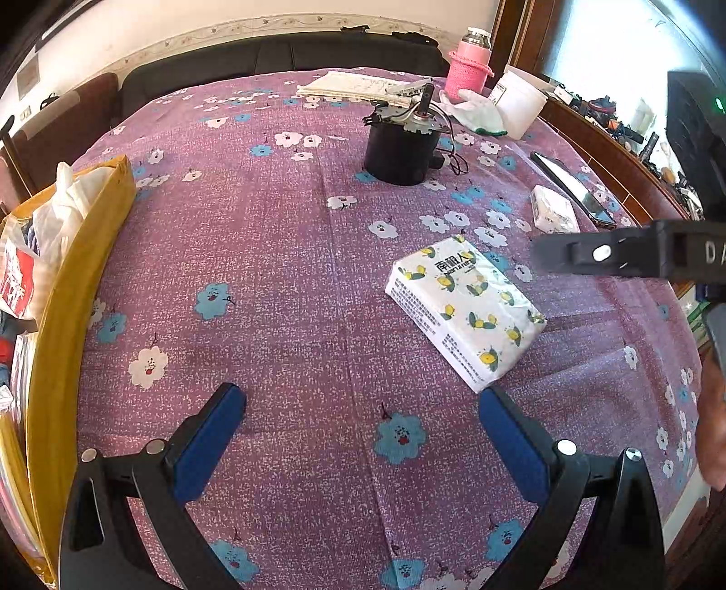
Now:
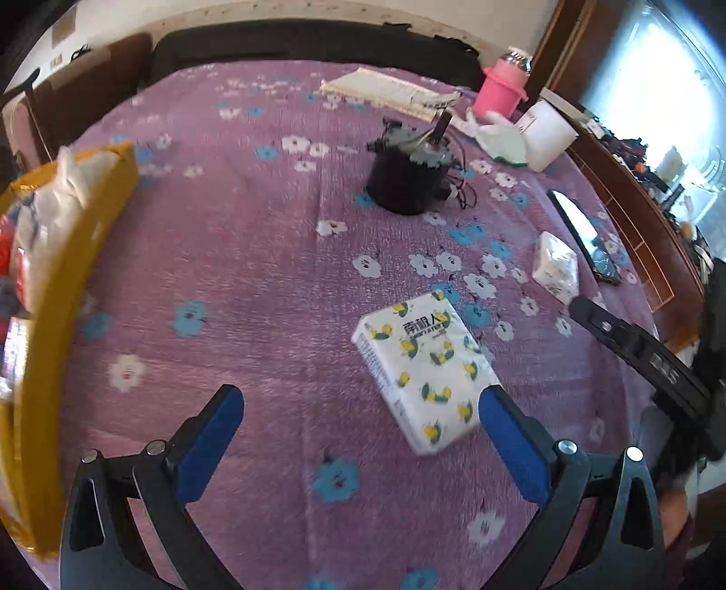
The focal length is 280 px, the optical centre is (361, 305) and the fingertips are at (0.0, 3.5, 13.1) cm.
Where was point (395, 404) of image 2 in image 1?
[444, 342]
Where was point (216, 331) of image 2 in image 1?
[243, 307]
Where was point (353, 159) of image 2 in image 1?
[346, 145]
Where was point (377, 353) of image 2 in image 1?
[416, 293]
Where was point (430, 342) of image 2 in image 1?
[464, 276]
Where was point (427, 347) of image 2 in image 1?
[463, 280]
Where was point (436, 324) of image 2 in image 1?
[465, 261]
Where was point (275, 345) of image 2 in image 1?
[308, 309]
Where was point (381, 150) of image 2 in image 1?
[377, 123]
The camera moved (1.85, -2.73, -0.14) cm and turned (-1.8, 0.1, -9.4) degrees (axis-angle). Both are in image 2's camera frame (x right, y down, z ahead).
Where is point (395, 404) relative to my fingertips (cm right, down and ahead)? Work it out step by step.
In image 1: (444, 342)
Lens distortion: small
With the camera's turn undone = (444, 342) rotated by (1.8, -0.1, 9.4) degrees = (437, 346)
Shift in y = 346 - 404 = -58 px
Pixels from centre = 346 - 305 = 41 px
Depth = (focal length · move down - pixels from centre · move ahead) / shift = (280 · (-2.73) - 41 · (-0.14)) / (-58) = (-764.4 - (-5.74)) / (-58) = -758.66 / (-58) = 13.1 cm
Right of the camera ≈ 1.7 cm
Down from the camera ≈ 4.9 cm
Offset = (right, down, depth) - fingertips = (1.7, 4.9, 13.1) - (0.0, 3.5, 13.1) = (1.7, 1.4, 0.0) cm
If I closed now, would that point be between the fingertips? maybe
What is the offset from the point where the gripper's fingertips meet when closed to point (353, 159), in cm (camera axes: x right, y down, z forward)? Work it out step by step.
In image 1: (346, 145)
Lens distortion: too large to triangulate
Estimated depth ≈ 24.0 cm
Right of the camera ≈ -0.8 cm
Down from the camera ≈ -13.9 cm
Offset = (right, down, depth) - fingertips = (-0.8, -13.9, 24.0) - (0.0, 3.5, 13.1) = (-0.8, -17.4, 10.9) cm
If I closed now, would that point be between the fingertips? no
